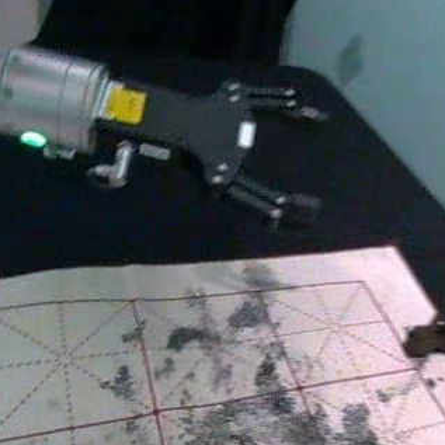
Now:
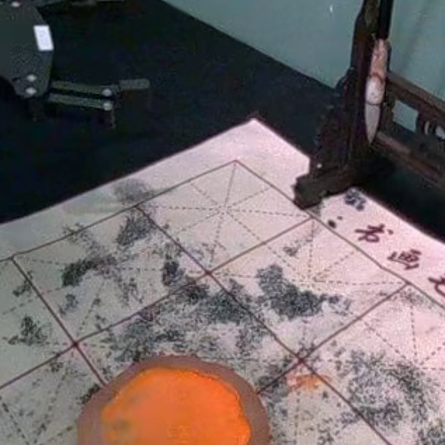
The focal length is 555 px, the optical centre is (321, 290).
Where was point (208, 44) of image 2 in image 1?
[374, 156]
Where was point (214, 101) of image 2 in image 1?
[361, 214]
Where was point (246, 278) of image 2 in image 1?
[333, 408]
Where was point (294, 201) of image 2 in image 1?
[403, 345]
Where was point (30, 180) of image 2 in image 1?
[176, 231]
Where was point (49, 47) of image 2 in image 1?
[248, 144]
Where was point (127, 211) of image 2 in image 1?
[247, 294]
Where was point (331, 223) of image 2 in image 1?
[431, 382]
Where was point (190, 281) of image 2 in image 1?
[280, 390]
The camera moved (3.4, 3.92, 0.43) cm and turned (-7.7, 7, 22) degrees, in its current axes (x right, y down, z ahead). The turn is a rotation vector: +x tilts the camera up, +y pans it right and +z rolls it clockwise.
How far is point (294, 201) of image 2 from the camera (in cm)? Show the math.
In image 1: (403, 345)
Lens distortion: small
Without the rotation = (403, 345) rotated by (7.7, -7, -22) degrees = (336, 250)
Parallax in y = 250 - 201 = 49 px
Pixels from centre = 250 - 290 = -40 px
Depth = (focal length · move down - pixels from centre · move ahead) / parallax = (555 · 3.92 - (-40) · 0.43) / 49 = (2175.6 - (-17.2)) / 49 = 2192.8 / 49 = 44.8 cm
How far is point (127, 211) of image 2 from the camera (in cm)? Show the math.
In image 1: (247, 294)
Lens distortion: small
Without the rotation = (247, 294) rotated by (7.7, -7, -22) degrees = (170, 262)
Parallax in y = 262 - 211 = 51 px
Pixels from centre = 262 - 290 = -28 px
Depth = (focal length · move down - pixels from centre · move ahead) / parallax = (555 · 3.92 - (-28) · 0.43) / 51 = (2175.6 - (-12.04)) / 51 = 2187.64 / 51 = 42.9 cm
